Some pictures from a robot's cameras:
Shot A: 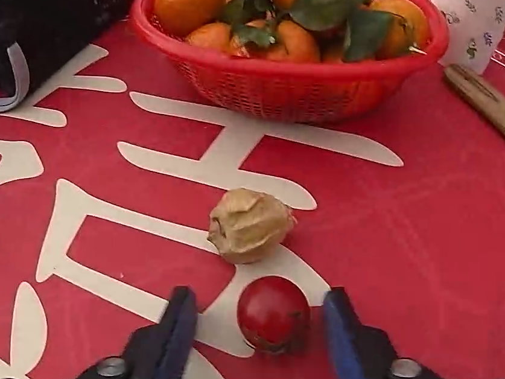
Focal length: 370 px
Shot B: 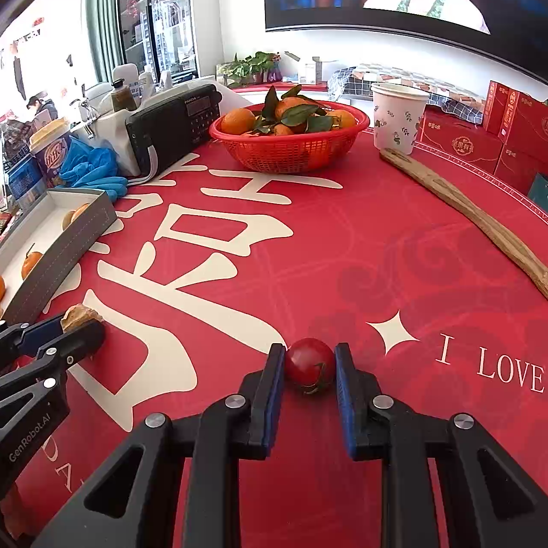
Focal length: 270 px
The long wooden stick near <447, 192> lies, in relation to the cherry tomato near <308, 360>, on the right side of it in the image.
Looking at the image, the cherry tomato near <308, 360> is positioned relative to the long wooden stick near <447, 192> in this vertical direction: down.
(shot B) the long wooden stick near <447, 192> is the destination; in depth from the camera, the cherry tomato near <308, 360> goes farther
